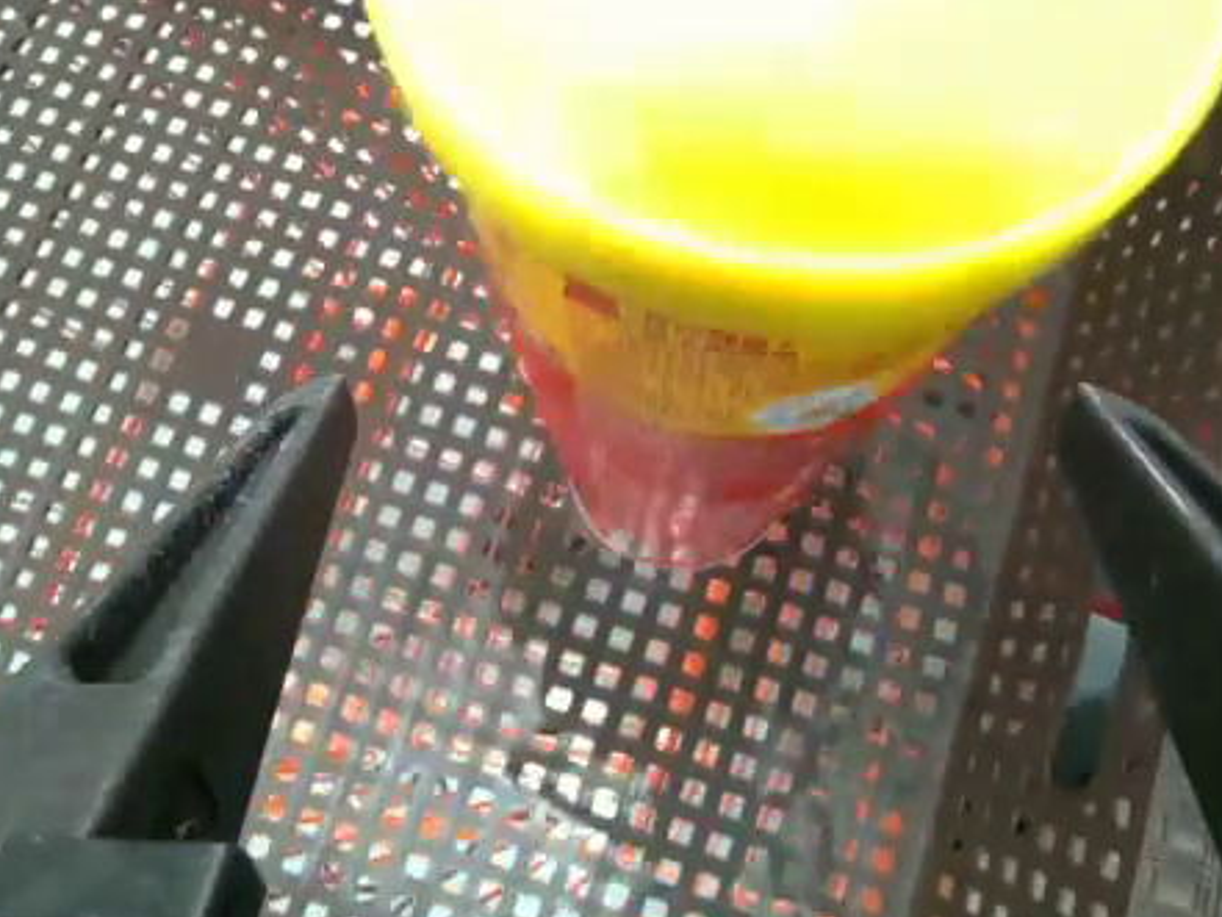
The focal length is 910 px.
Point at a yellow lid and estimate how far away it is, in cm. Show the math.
Location: (785, 90)
Endpoints: (433, 144), (1181, 144)
Size in the image = 1181 - 433 = 748 px
Physical size: about 5.2 cm
Distance from the camera = focal length * physical size / size in the image = 910 * 5.2 / 748 = 6.3 cm
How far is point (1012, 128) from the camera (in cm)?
6.3
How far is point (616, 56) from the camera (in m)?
0.064
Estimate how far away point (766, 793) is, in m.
0.247
